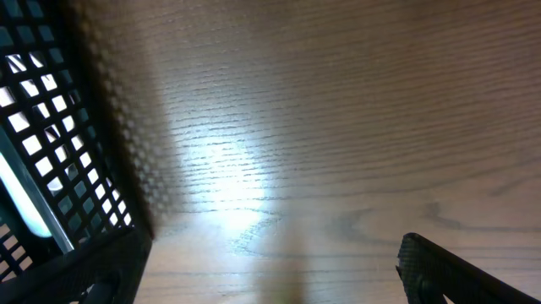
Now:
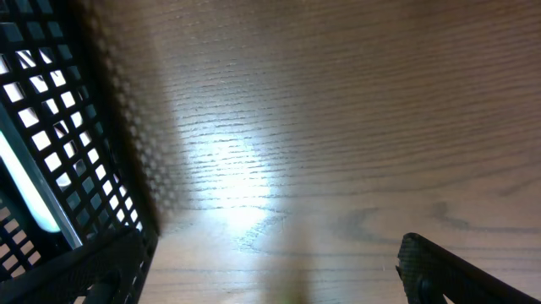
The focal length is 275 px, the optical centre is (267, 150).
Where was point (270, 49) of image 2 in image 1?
[263, 52]
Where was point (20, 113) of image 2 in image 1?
[10, 118]
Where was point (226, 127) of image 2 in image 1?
[219, 129]
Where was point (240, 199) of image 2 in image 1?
[234, 202]
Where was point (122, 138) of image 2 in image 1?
[115, 141]
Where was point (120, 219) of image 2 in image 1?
[113, 223]
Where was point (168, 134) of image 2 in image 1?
[161, 137]
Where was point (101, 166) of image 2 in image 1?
[93, 170]
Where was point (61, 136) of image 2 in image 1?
[52, 140]
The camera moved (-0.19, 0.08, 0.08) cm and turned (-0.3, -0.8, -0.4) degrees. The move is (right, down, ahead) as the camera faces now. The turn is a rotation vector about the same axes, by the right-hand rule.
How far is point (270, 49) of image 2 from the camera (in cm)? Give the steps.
Match in image 1: (263, 52)
Lens distortion: small
Without the rotation = (263, 52) rotated by (0.3, 0.8, 0.4) degrees = (268, 50)
Disparity in x = 268 - 270 = -2 px, too small to triangulate
Estimated depth ≈ 17.8 cm
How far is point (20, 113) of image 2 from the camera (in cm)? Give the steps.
Match in image 1: (10, 118)
Lens distortion: small
Without the rotation = (10, 118) rotated by (0.3, 0.8, 0.4) degrees = (17, 115)
Disparity in x = 17 - 20 = -3 px, too small to triangulate
Estimated depth ≈ 12.6 cm
